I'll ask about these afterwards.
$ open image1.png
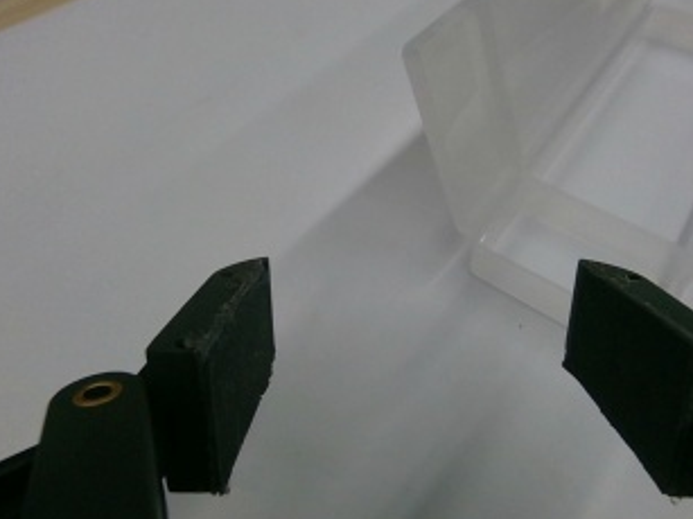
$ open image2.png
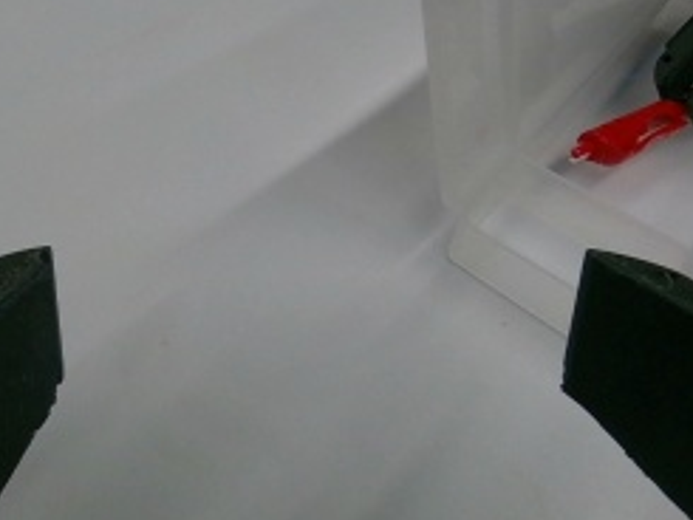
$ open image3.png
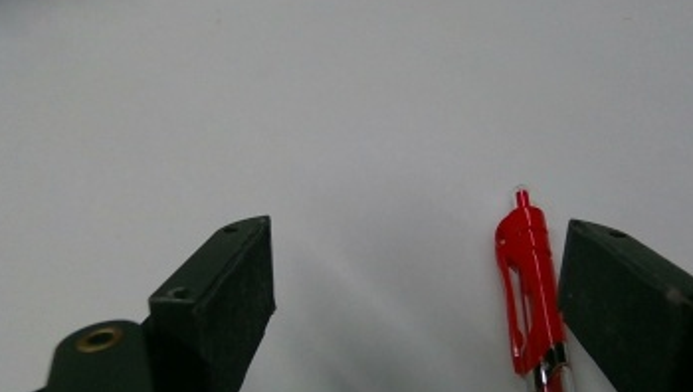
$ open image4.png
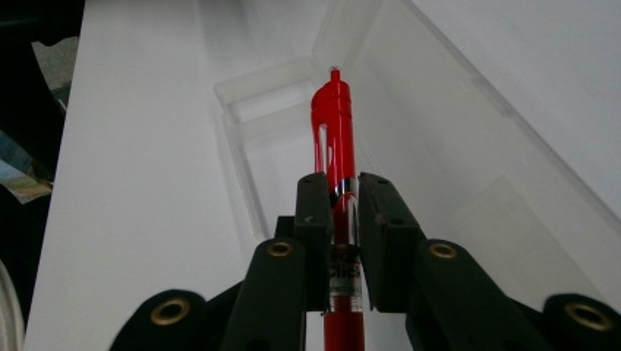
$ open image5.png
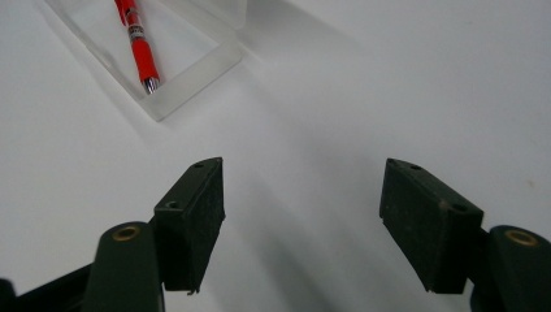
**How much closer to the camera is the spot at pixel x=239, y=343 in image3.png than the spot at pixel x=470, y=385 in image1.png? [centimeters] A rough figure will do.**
9 cm

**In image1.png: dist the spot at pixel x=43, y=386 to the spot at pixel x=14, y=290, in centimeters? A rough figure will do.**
about 5 cm

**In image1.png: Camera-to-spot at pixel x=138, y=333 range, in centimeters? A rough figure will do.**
about 19 cm

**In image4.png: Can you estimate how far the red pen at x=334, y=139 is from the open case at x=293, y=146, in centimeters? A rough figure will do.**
about 11 cm

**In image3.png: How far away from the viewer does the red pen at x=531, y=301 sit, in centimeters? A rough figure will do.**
about 11 cm

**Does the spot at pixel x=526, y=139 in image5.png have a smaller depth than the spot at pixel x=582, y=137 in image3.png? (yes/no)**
yes

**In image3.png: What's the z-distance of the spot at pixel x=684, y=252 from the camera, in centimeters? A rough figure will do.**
about 12 cm

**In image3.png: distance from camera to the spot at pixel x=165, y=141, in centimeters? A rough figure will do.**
about 19 cm

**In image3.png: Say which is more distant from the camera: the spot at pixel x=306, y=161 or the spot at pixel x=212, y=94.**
the spot at pixel x=212, y=94

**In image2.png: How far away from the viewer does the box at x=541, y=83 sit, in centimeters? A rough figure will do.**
about 24 cm

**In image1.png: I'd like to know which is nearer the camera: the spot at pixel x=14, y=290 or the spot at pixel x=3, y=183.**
the spot at pixel x=14, y=290

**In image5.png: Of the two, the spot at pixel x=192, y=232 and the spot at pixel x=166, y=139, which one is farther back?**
the spot at pixel x=166, y=139

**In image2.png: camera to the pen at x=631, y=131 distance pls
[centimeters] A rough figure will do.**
about 25 cm

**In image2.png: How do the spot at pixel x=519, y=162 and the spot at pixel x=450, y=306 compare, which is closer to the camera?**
the spot at pixel x=450, y=306

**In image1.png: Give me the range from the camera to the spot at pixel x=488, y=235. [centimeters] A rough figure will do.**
about 20 cm

